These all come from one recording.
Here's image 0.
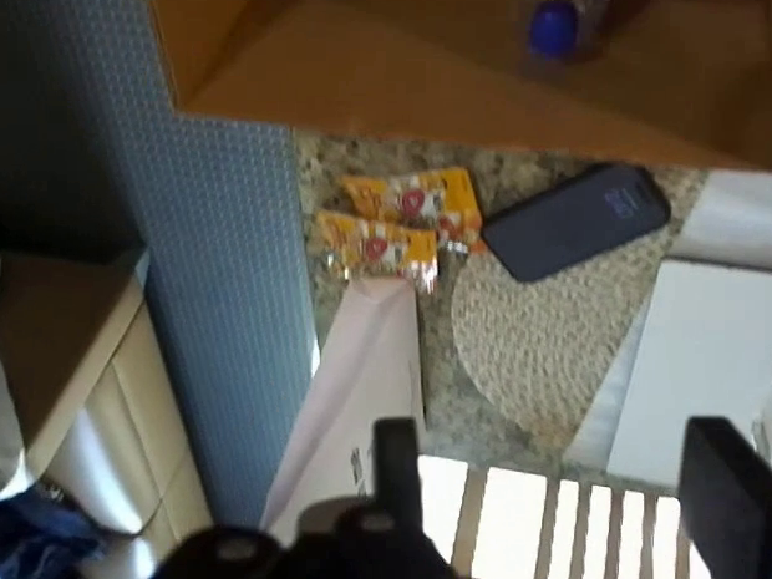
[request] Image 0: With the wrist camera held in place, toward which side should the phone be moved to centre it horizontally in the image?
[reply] Left.
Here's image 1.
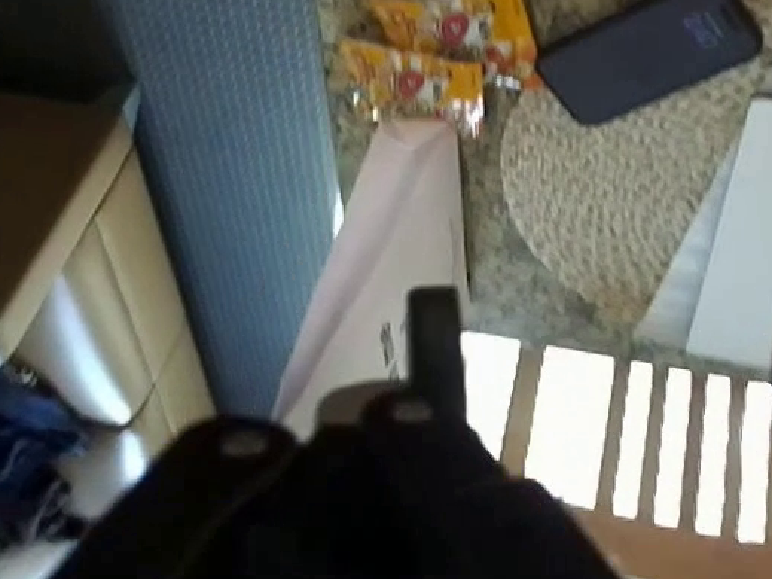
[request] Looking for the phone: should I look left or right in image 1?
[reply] Right.
